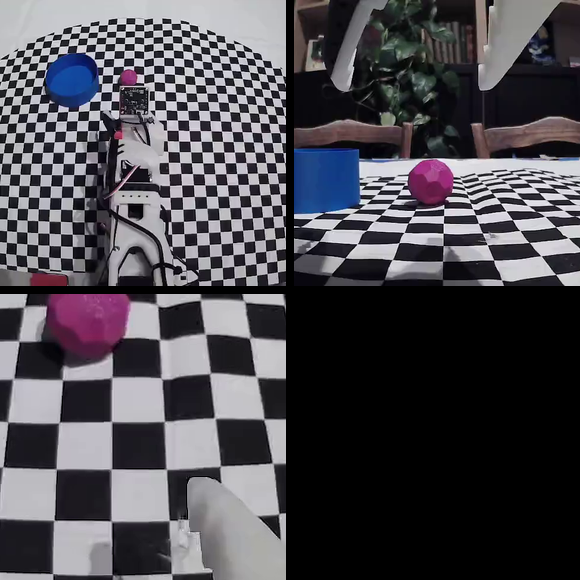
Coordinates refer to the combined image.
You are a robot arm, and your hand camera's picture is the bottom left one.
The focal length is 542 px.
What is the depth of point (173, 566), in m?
0.175
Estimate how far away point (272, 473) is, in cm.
19.4
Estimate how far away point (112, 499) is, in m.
0.188
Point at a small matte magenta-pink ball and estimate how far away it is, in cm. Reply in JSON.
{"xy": [87, 310], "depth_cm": 19.6}
